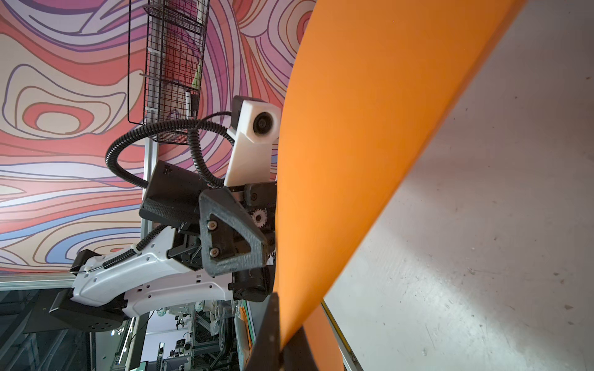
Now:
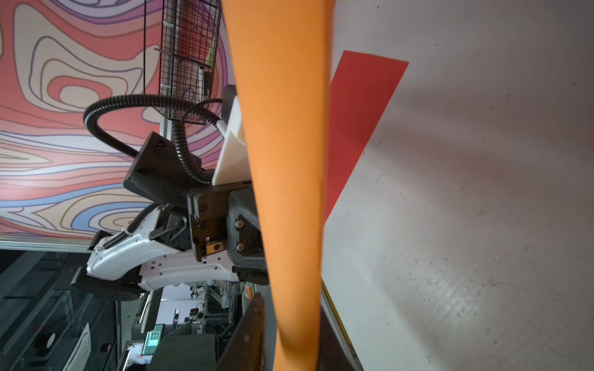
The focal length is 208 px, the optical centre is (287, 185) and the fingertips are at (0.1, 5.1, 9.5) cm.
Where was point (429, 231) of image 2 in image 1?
[413, 231]
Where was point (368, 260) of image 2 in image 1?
[359, 265]
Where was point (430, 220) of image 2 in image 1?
[414, 221]
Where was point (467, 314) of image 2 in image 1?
[454, 303]
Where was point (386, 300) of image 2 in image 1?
[381, 301]
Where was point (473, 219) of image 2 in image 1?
[449, 217]
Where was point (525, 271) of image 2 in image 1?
[497, 258]
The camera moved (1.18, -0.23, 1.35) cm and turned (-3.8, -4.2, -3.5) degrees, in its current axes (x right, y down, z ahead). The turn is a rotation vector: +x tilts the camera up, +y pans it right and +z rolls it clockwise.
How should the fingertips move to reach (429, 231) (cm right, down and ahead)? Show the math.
In image 1: (413, 231)
Lens distortion: small
Without the rotation = (413, 231) rotated by (3.8, 4.2, 3.5) degrees = (430, 227)
Parallax in y = 227 - 231 = -4 px, too small to triangulate
Estimated depth ≈ 23.2 cm
Right of the camera ≈ 15.9 cm
Down from the camera ≈ 4.8 cm
Offset = (right, down, depth) - fingertips = (15.9, 4.8, 23.2) - (0.1, 5.1, 9.5) = (15.8, -0.3, 13.7) cm
Would closing now pinch that exact spot? no
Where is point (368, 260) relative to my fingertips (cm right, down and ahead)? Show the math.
In image 1: (359, 265)
Lens distortion: small
Without the rotation = (359, 265) rotated by (3.8, 4.2, 3.5) degrees = (370, 256)
Parallax in y = 256 - 260 = -4 px, too small to triangulate
Estimated depth ≈ 30.9 cm
Right of the camera ≈ 12.1 cm
Down from the camera ≈ 10.5 cm
Offset = (right, down, depth) - fingertips = (12.1, 10.5, 30.9) - (0.1, 5.1, 9.5) = (12.0, 5.4, 21.4) cm
Would closing now pinch that exact spot? no
